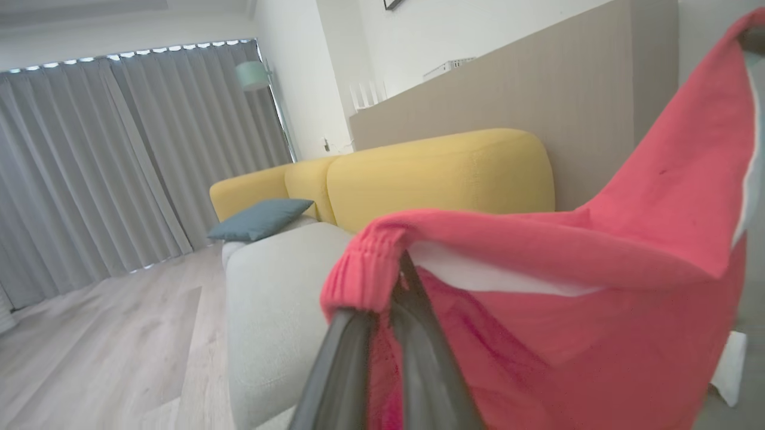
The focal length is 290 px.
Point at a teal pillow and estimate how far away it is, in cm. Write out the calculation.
Position in the image: (261, 220)
Endpoints: (224, 239), (302, 199)
Size in pixels = √((302 - 224)² + (239 - 199)²) = 88 px
Physical size ≈ 49.7 cm
Distance from the camera = focal length · physical size / size in pixels = 290 · 49.7 / 88 = 163.8 cm
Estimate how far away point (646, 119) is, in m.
0.614
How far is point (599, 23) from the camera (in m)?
0.597
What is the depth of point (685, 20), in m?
0.619
